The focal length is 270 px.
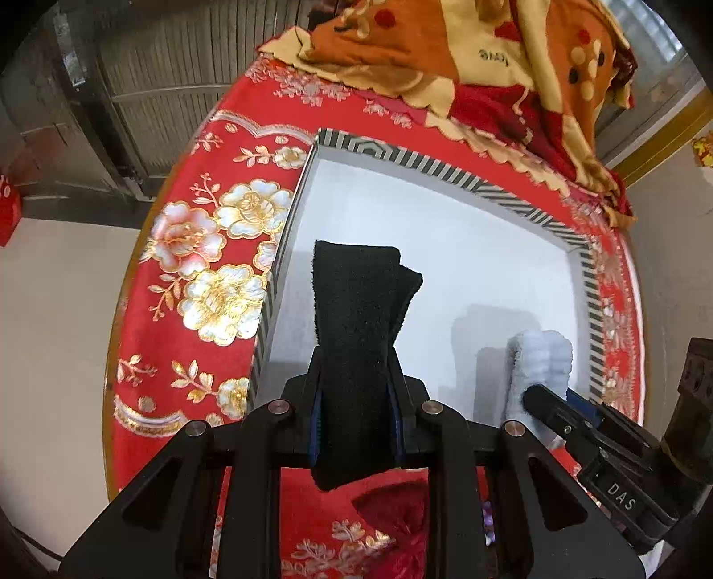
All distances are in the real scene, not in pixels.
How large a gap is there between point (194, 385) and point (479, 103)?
43.4 cm

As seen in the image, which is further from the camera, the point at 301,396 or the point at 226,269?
the point at 226,269

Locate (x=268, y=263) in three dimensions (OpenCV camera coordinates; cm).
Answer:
(-5.9, -1.9, 18.7)

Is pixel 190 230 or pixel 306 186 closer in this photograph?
pixel 190 230

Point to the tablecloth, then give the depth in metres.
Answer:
[178, 285], 0.162 metres

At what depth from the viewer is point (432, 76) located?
267 millimetres

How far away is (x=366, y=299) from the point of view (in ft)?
0.338

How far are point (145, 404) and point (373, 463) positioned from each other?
15.3cm

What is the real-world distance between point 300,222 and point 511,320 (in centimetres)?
19.9

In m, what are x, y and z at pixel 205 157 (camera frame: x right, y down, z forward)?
(-0.124, -0.112, 0.187)

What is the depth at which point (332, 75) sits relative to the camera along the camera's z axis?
0.865 ft

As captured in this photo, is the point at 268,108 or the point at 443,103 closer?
the point at 268,108

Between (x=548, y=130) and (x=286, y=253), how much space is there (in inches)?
18.61

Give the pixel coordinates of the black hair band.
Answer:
(357, 339)

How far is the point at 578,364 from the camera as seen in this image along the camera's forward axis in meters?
0.226

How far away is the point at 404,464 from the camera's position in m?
0.066

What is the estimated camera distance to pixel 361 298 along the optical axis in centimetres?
10.3

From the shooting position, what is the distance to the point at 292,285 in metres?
0.185

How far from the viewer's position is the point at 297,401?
3.31 inches
